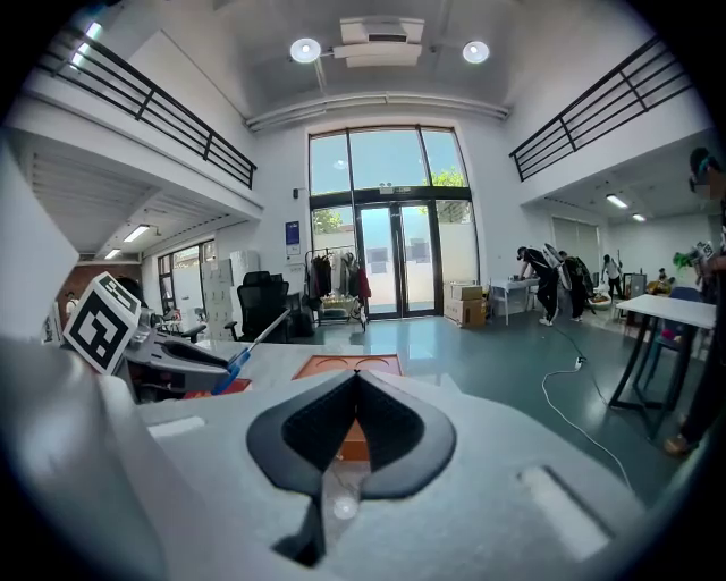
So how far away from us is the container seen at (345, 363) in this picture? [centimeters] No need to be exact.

40

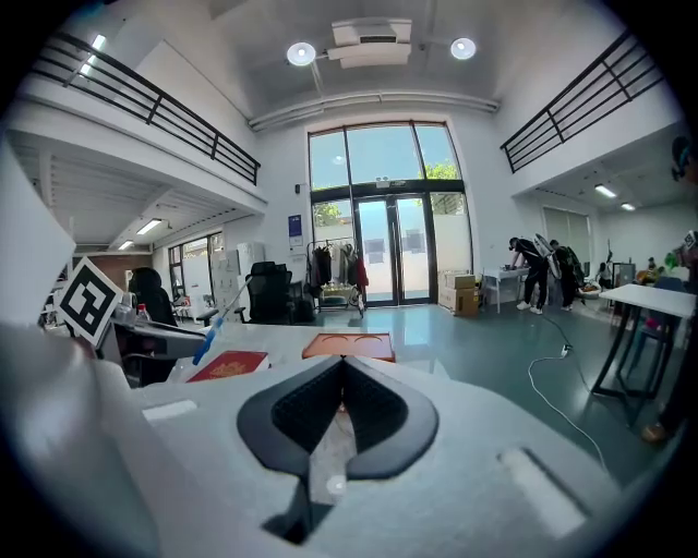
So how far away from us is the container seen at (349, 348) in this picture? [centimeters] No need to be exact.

43

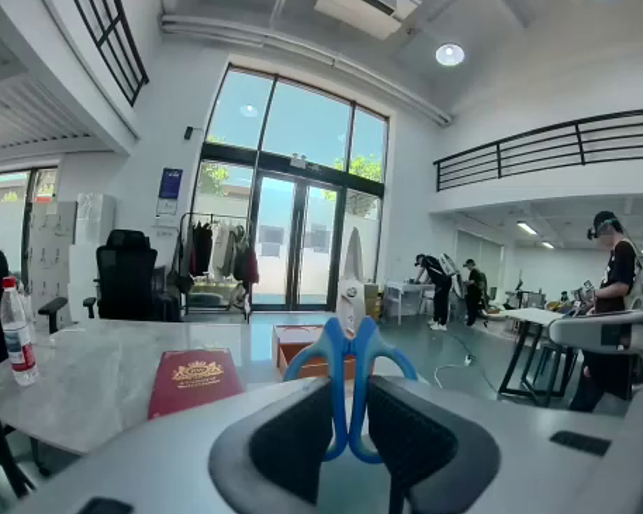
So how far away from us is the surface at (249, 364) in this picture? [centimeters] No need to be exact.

56

